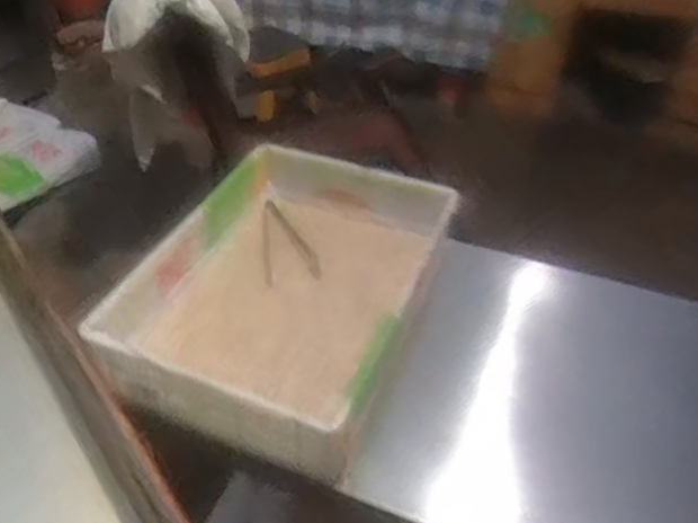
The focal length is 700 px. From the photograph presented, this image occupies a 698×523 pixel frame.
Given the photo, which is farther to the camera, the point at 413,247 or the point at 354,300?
the point at 413,247

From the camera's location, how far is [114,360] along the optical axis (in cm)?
100.0

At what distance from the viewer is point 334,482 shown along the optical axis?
983 millimetres

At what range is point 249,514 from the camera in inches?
52.21

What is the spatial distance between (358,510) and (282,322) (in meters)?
0.33

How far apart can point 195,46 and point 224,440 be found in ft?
4.05

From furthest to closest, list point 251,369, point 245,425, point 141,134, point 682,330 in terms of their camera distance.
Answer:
1. point 141,134
2. point 682,330
3. point 251,369
4. point 245,425

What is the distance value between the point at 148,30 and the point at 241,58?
32.8 cm

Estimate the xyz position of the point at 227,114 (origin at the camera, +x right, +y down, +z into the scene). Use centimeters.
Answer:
(-37.4, -45.3, 211.7)

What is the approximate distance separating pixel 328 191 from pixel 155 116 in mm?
970

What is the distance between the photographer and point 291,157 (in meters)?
1.42

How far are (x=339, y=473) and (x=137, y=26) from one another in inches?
50.32

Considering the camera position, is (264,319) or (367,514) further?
(264,319)

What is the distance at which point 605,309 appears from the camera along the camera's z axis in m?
1.34

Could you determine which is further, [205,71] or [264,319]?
[205,71]

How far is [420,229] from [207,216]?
1.379 ft

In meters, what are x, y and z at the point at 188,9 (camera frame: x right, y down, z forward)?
(-0.412, -0.646, 1.746)

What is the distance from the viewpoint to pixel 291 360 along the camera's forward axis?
3.677ft

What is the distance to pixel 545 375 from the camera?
1282 millimetres

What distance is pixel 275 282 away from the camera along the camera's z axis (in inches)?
49.30

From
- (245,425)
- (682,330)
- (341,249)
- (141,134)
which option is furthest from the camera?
(141,134)

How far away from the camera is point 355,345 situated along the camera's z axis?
1148 mm

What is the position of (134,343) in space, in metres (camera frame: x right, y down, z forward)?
(-0.342, 0.130, 1.089)
